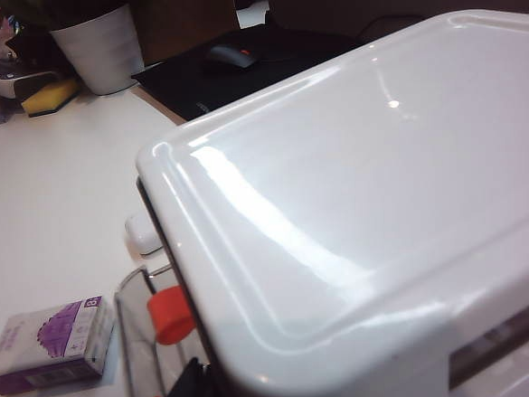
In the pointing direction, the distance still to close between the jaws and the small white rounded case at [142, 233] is 23.9cm.
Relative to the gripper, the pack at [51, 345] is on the left.
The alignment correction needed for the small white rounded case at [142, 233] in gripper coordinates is 8.7cm left and 12.3cm down.
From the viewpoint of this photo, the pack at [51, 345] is 27.2cm away.
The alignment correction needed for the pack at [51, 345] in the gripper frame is 12.1cm left and 13.3cm down.
